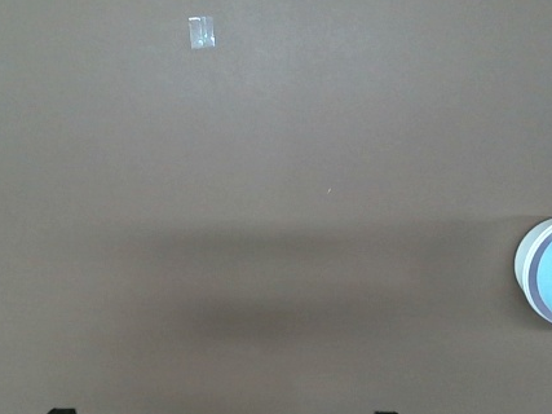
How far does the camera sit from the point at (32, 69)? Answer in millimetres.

approximately 519 millimetres

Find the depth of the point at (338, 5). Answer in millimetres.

approximately 513 millimetres

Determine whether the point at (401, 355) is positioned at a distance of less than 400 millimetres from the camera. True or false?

false

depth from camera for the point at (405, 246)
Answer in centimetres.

approximately 55.5 centimetres

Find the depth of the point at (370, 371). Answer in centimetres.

approximately 57.9 centimetres

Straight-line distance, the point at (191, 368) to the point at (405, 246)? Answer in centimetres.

approximately 28.2 centimetres

